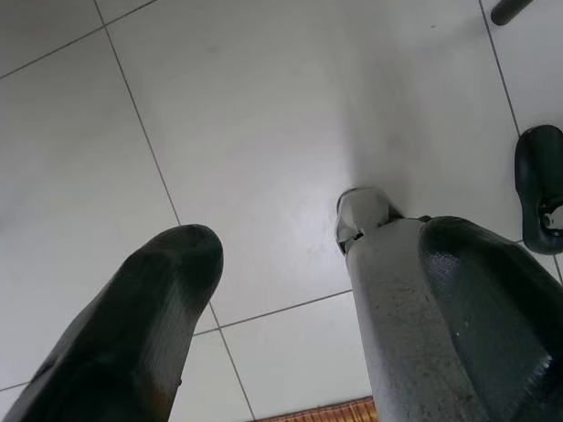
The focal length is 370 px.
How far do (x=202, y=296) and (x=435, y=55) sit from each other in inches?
22.96

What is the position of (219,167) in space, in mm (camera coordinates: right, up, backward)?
(-106, 74, -632)

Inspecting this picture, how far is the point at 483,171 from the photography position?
1.828ft

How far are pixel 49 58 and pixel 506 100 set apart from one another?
2.582 ft

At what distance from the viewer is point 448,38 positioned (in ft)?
1.776

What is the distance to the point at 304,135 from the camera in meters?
0.598

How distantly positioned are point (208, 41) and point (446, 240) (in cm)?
61.3

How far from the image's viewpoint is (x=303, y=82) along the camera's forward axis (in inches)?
23.07

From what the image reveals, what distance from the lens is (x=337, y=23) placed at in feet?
1.853

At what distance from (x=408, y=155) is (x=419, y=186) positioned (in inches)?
2.07

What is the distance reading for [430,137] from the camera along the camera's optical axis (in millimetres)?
565

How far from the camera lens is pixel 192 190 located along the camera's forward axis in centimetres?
64.8

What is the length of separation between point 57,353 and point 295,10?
61.8 cm

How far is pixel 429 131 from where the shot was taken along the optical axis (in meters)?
0.564

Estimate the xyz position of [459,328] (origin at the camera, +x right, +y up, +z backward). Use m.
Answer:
(0.042, -0.028, -0.083)

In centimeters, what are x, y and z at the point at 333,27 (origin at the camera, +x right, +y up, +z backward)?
(8.1, 28.6, -56.7)

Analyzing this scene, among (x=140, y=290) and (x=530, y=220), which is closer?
(x=140, y=290)

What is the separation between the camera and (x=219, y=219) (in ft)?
2.115

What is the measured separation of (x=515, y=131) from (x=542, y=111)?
0.155 ft

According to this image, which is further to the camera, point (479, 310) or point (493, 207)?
point (493, 207)

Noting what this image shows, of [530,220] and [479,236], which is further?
[530,220]
